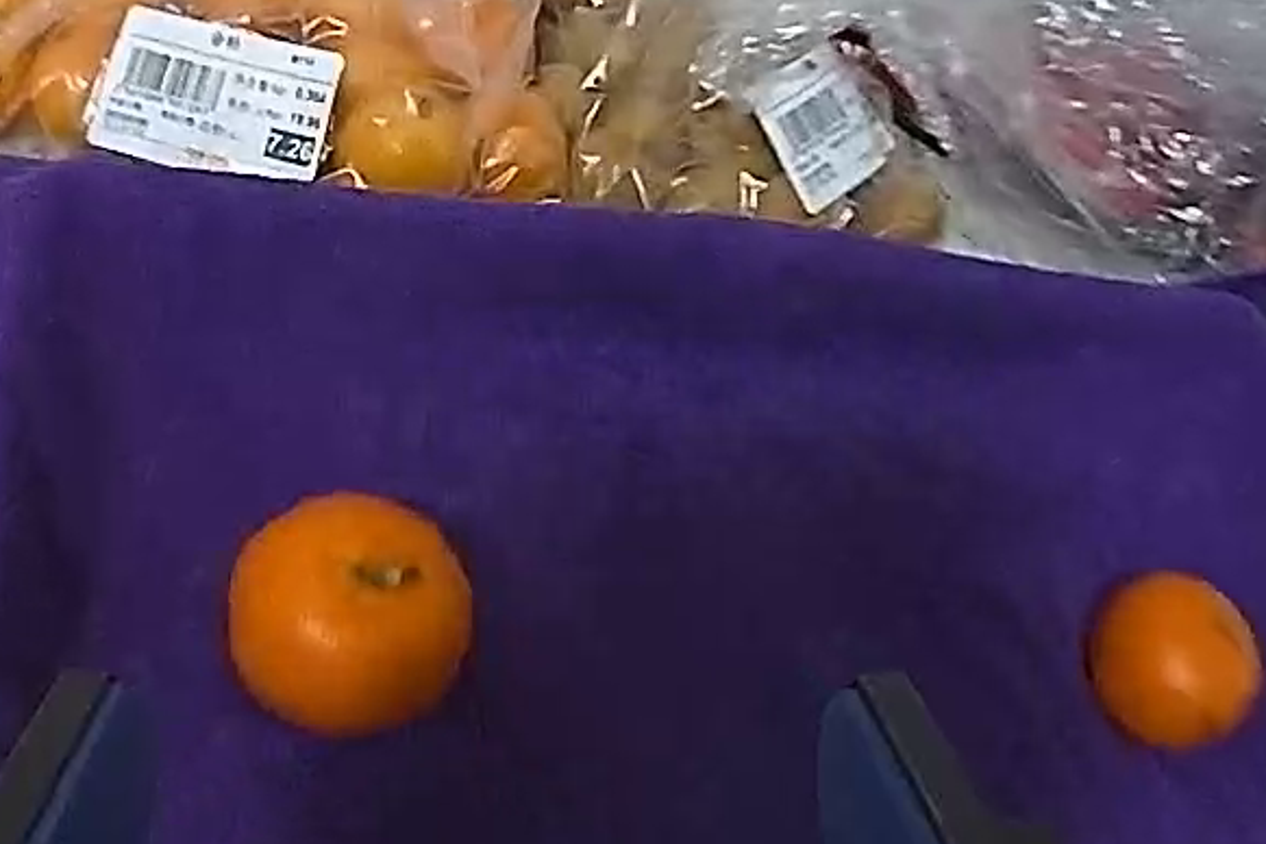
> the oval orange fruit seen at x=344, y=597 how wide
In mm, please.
It measures about 41 mm.
